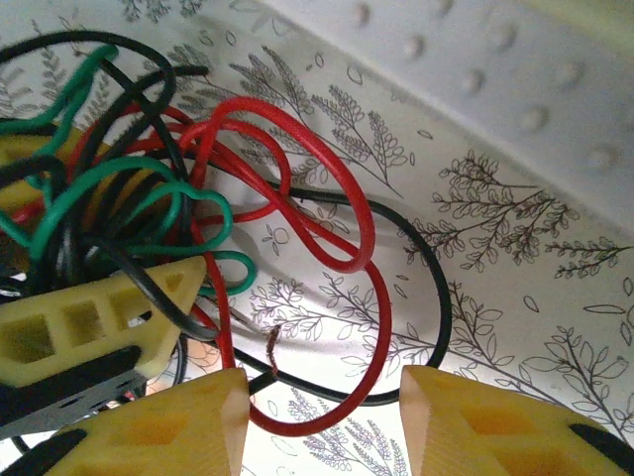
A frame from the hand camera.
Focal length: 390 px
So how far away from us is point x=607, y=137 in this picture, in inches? It's roughly 4.0 inches from the lens.
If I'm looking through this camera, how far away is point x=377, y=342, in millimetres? It's roughly 115 millimetres from the lens.
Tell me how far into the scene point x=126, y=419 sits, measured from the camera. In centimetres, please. Somewhere near 6.7 centimetres.
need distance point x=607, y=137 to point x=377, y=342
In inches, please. Straight line: 3.3 inches.
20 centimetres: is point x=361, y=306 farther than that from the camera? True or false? false
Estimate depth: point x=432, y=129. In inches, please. Estimated at 4.5 inches.
